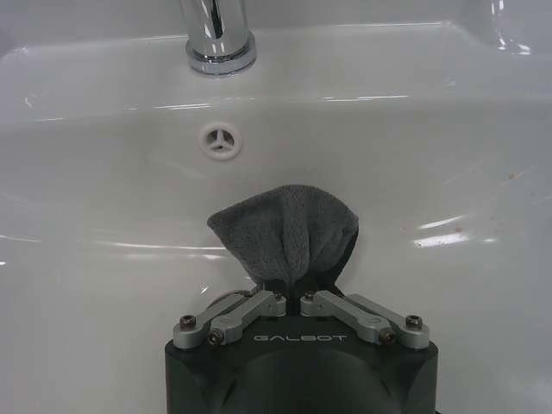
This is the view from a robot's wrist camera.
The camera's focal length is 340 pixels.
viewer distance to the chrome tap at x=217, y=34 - 206 mm
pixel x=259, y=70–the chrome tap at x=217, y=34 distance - 33 mm
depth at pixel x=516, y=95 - 190 mm
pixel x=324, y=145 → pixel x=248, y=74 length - 68 mm
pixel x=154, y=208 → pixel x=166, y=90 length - 82 mm
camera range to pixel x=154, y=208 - 242 mm
